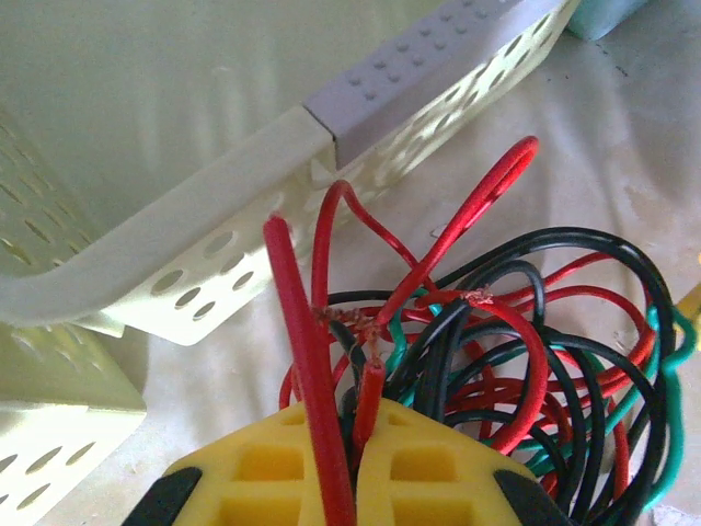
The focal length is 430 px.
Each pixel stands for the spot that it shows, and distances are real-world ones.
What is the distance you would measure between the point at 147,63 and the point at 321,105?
5.40 inches

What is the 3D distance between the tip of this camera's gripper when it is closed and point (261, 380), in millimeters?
58

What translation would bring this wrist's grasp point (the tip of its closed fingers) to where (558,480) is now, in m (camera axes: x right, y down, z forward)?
(0.057, 0.024, 0.022)

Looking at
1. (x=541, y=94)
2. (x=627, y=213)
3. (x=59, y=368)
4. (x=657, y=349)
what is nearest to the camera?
(x=59, y=368)

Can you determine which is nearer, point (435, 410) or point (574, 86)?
point (435, 410)

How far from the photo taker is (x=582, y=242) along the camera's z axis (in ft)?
0.446

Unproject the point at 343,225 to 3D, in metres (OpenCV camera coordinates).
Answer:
(0.000, -0.016, 0.163)

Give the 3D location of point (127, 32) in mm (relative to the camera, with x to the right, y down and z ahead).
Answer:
(-99, -107, 195)

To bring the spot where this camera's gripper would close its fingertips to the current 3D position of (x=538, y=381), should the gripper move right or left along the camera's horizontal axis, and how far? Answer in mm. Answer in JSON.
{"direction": "right", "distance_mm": 41}

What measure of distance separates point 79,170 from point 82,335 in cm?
7.8

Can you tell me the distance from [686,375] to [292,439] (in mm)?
141

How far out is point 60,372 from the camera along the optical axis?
99 millimetres

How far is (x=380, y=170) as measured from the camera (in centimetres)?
14.0

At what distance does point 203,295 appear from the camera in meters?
0.117

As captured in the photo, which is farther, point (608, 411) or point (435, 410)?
point (608, 411)

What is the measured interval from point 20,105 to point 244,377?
6.03 inches

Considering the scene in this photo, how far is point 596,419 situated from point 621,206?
8.8cm

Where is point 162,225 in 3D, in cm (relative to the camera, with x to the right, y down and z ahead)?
(-3.6, -0.8, 8.6)

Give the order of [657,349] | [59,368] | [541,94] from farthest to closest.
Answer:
[541,94], [657,349], [59,368]

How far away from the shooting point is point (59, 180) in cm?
16.7

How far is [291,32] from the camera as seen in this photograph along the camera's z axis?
194 millimetres

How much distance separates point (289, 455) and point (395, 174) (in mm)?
112

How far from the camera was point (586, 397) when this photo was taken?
127mm

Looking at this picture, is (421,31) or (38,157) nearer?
(421,31)

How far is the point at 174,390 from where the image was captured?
0.470 feet

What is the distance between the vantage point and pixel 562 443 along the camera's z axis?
0.398 feet

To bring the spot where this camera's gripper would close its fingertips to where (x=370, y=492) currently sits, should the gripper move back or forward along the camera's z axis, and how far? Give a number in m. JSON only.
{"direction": "back", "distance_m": 0.035}
